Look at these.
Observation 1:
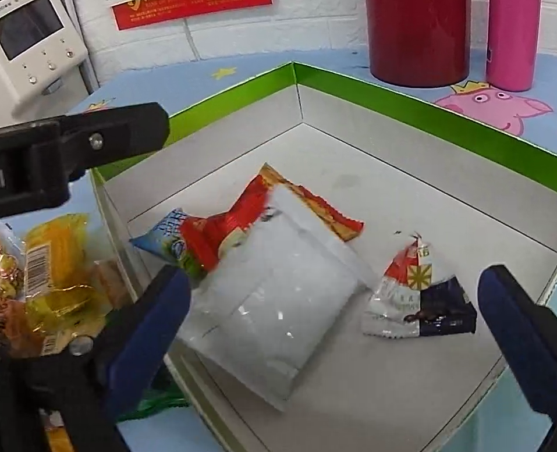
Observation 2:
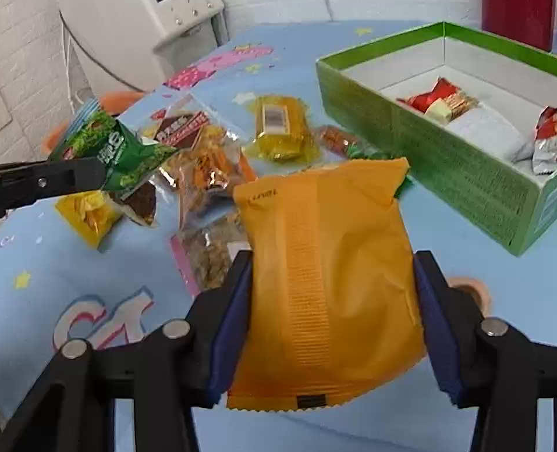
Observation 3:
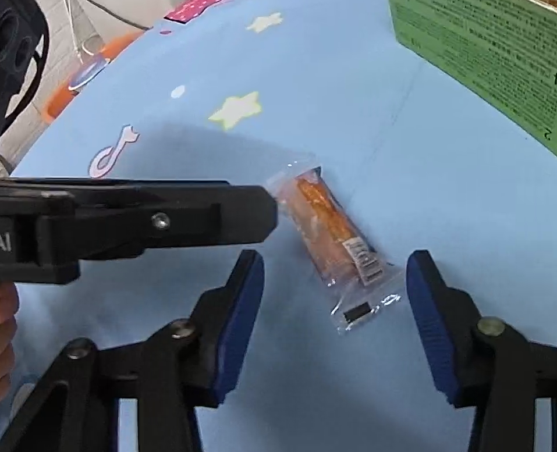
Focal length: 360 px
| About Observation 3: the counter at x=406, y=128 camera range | 6.6 inches. |
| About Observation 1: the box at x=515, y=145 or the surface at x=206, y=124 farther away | The surface at x=206, y=124. |
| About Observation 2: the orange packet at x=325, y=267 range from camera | 4.1 inches. |
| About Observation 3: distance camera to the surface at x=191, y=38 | 13.5 inches. |
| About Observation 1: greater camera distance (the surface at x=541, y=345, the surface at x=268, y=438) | The surface at x=268, y=438. |
